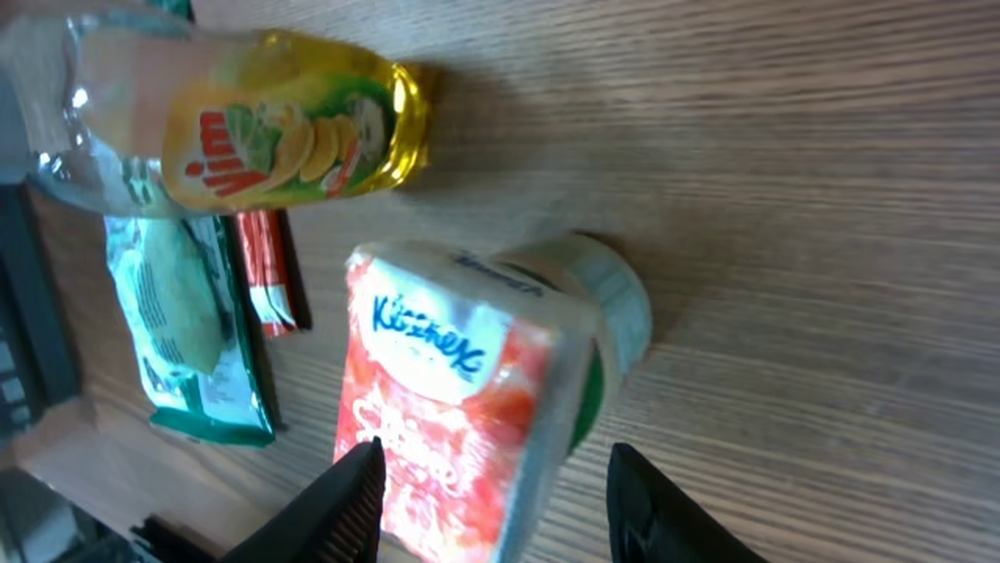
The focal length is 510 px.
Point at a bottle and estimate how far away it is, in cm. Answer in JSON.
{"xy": [172, 119], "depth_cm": 13.8}
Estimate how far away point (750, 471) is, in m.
0.190
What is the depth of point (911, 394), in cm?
15.8
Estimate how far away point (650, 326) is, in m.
0.194
